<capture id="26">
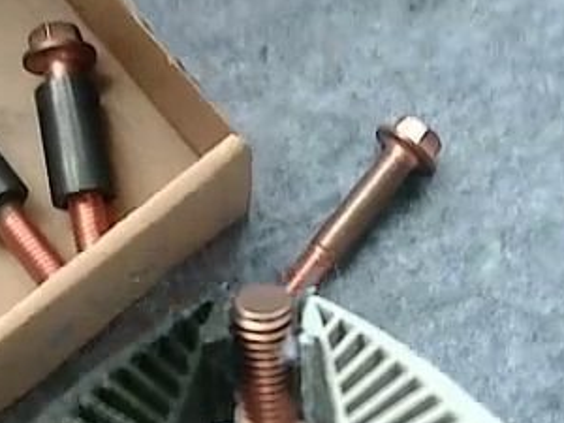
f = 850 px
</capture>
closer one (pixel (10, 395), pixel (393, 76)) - pixel (10, 395)
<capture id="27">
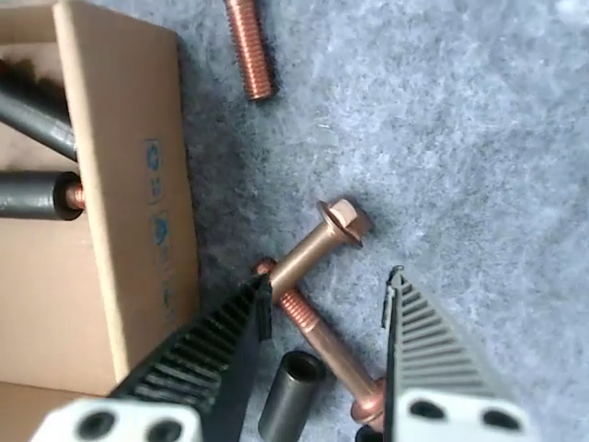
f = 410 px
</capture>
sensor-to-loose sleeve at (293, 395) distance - 15.3 centimetres
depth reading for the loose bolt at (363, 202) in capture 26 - 23.8 centimetres
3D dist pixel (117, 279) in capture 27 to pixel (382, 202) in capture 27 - 8.5 centimetres
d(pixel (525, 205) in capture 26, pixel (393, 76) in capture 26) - 5.6 centimetres
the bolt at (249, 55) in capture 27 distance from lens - 12.7 centimetres
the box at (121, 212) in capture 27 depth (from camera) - 11.0 centimetres
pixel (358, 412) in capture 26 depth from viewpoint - 10.3 centimetres
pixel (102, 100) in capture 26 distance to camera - 25.3 centimetres
